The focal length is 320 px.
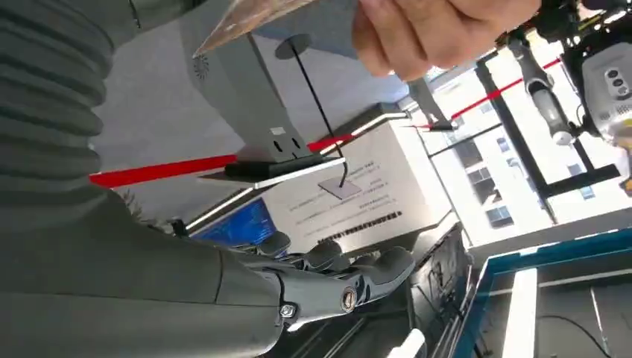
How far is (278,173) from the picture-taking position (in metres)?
1.03

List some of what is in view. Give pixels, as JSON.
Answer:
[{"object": "card", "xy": [246, 18]}]

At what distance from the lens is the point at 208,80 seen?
47.41 inches

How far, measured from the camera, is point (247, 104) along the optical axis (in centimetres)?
113.1
